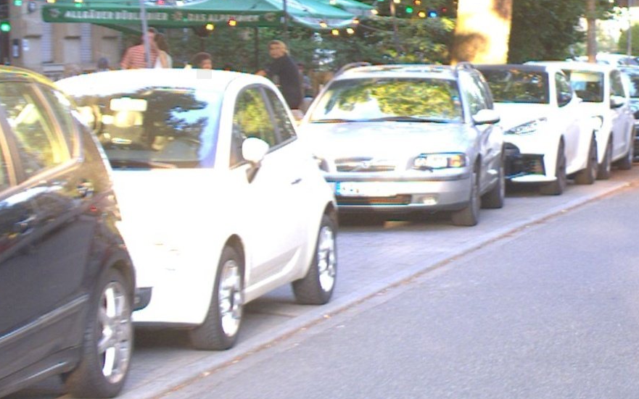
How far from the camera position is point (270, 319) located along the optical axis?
565 inches

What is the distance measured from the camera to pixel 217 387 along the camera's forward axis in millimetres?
11767

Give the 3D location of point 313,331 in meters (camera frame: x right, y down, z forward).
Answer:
(-0.03, 0.73, 13.95)

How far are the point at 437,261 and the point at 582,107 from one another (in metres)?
10.3

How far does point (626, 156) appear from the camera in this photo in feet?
105

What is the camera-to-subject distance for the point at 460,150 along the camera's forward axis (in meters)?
21.8

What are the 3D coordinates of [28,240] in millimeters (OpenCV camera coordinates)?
(-1180, 167, 10116)

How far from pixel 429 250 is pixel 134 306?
7.30 metres

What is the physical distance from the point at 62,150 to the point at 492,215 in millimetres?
11646

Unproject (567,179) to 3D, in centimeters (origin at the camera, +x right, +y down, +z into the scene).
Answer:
(275, -22, 2750)

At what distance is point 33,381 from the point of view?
10.8m

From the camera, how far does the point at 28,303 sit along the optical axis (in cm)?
1024

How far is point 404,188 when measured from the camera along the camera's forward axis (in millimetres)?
21706

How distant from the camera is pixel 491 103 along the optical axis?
2311cm

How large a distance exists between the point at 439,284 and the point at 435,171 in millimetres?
5248

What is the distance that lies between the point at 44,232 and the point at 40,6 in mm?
34754

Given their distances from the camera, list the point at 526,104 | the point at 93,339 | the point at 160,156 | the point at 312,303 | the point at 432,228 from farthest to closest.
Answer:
the point at 526,104 → the point at 432,228 → the point at 312,303 → the point at 160,156 → the point at 93,339

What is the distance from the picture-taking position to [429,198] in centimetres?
2173

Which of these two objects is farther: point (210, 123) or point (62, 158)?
point (210, 123)

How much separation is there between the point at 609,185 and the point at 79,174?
56.2 ft

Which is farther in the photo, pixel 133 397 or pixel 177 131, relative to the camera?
pixel 177 131

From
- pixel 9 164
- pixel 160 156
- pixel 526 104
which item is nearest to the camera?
pixel 9 164

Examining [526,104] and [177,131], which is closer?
[177,131]
